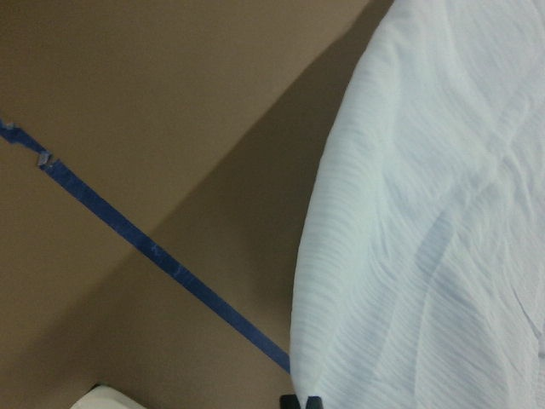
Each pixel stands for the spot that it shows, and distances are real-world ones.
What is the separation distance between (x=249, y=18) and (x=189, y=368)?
0.757 feet

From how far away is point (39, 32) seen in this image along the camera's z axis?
0.708ft

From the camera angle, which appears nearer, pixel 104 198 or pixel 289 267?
pixel 104 198

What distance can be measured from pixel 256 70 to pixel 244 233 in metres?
0.108

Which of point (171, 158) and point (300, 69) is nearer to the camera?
point (171, 158)

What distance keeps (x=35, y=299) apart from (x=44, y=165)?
7.7 cm

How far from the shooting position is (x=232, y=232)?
26.4 cm

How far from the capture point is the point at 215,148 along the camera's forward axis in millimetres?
255

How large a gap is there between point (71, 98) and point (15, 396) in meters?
0.174

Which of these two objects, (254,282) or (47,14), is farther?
(254,282)

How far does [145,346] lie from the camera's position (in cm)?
24.9

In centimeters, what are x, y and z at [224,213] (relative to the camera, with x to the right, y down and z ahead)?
(-3.2, 0.4, 26.1)

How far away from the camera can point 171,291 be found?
25.2 centimetres

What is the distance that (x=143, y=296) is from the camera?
247mm

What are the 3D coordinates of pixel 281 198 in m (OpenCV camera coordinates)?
(0.006, -0.005, 0.273)

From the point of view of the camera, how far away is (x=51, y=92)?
0.221 meters

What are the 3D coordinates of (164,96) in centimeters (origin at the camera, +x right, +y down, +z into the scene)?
(-6.6, -6.7, 24.2)

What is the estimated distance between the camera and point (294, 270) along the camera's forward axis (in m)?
0.281

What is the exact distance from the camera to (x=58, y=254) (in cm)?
23.0

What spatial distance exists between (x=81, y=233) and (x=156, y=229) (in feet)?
0.139

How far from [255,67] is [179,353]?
7.57 inches
